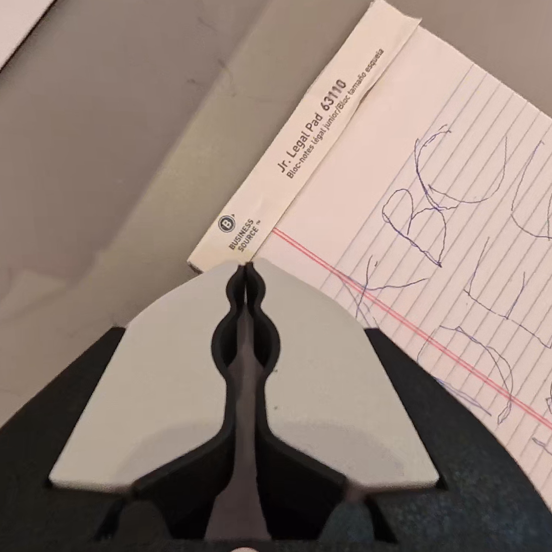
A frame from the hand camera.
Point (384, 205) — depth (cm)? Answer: 16.0 centimeters
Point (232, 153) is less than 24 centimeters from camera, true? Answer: Yes
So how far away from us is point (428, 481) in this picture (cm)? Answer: 6.4 centimeters
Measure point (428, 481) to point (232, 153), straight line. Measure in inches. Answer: 5.1 inches
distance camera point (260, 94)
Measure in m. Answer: 0.161 meters
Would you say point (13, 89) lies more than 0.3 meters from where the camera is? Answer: No
